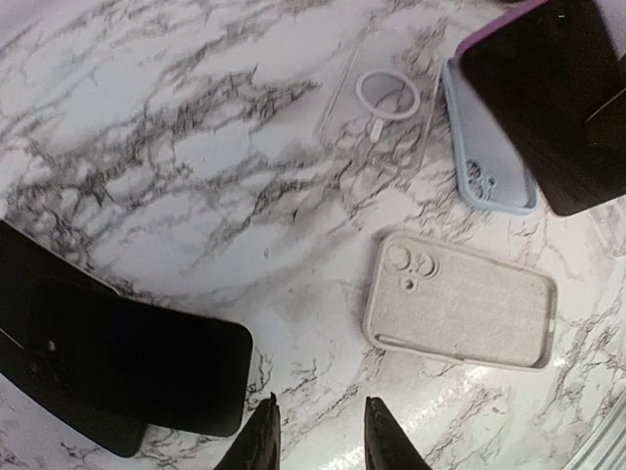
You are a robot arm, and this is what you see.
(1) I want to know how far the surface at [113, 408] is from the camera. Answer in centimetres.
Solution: Estimated at 15.0 cm.
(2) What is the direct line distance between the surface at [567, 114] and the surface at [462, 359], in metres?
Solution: approx 0.163 m
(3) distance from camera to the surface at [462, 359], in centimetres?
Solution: Roughly 19.9 cm from the viewpoint.
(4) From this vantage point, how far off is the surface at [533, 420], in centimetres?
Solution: The depth is 19.1 cm.
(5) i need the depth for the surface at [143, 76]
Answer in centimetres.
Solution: 23.6 cm or so.
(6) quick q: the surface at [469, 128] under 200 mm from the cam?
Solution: no
